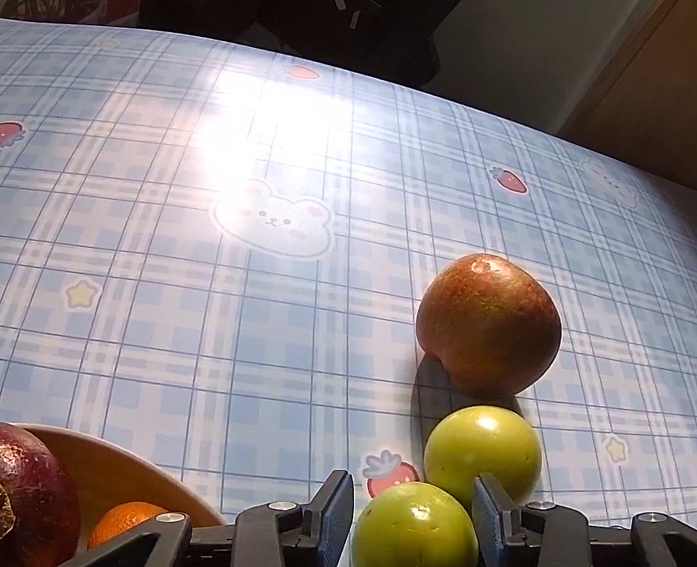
Please tell me the depth of the surface at column 612, row 548 as seen from the camera.
A) 3.1 inches B) 6.3 inches C) 12.9 inches
=> A)
Which has more distance from the camera: the surface at column 244, row 141 or the surface at column 133, row 505?
A) the surface at column 133, row 505 B) the surface at column 244, row 141
=> B)
How far apart, point to point, are the surface at column 220, row 275 and the surface at column 612, row 548?
A) 3.7 inches B) 8.0 inches
=> B)
What distance is the surface at column 220, row 275 from the camera at?
A) 14.1 inches B) 9.4 inches
=> B)
Say the depth of the surface at column 309, row 414.
A) 8.2 inches B) 12.7 inches C) 19.8 inches
=> A)
How far is the surface at column 200, row 256 away from the surface at column 133, row 505?
A) 21.4 inches B) 10.5 inches C) 5.1 inches
=> C)
From the camera, how far is the surface at column 200, row 256?
A) 9.5 inches B) 17.3 inches
=> A)
Give the depth of the surface at column 42, row 263 relative to the camera.
A) 16.2 inches B) 8.5 inches
=> B)
